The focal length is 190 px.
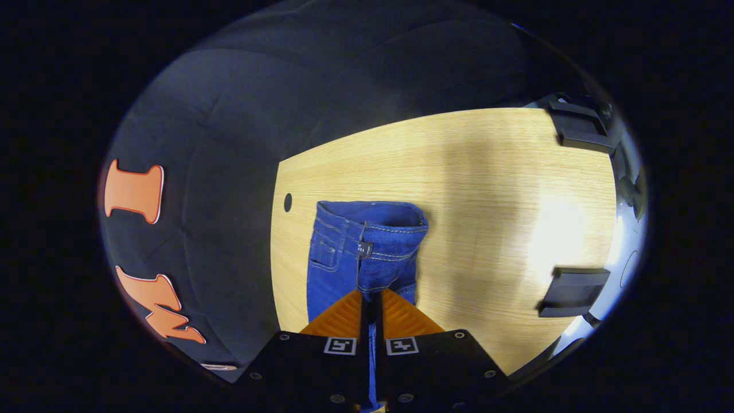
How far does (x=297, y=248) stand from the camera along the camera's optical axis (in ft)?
1.348

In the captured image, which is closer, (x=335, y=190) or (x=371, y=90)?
(x=335, y=190)

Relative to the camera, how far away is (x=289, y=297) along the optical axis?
0.452 metres

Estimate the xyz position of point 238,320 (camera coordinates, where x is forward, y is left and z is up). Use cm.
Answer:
(41.3, 46.0, -44.1)

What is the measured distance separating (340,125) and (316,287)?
1.933ft

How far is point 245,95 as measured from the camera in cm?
36.1

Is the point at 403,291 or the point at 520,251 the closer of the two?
the point at 520,251

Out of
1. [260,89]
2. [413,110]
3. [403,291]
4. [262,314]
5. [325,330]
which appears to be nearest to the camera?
[325,330]

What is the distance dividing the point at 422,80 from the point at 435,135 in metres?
0.594

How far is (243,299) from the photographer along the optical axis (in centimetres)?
44.7

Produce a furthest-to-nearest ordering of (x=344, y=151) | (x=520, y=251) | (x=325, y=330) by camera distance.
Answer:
(x=344, y=151) → (x=520, y=251) → (x=325, y=330)

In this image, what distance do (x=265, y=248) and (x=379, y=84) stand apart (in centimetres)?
77.9

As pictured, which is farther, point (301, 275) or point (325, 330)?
point (301, 275)

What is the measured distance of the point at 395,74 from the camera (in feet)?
1.638

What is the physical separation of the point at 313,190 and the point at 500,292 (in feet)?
1.229

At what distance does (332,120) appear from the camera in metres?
0.574

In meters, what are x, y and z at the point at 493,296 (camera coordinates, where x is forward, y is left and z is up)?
(0.134, -0.126, -0.098)

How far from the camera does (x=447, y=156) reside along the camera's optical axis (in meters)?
0.185

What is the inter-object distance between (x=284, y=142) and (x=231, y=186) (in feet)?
0.808

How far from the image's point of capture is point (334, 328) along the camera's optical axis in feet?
0.256

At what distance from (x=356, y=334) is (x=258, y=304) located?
655 millimetres

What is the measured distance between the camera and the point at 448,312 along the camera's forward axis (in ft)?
0.539

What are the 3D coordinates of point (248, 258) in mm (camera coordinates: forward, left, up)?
(476, 380, -170)
